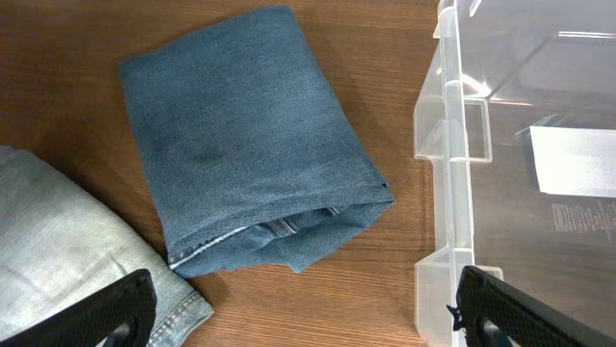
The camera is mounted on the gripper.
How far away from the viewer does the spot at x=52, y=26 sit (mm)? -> About 400 millimeters.
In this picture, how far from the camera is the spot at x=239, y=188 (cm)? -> About 25.4 centimeters.
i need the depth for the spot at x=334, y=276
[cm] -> About 29.0 centimeters.
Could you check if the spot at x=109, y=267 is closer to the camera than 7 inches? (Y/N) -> N.
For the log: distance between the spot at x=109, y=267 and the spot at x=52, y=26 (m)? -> About 0.342 meters.
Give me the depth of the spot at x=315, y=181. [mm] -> About 259 millimeters.
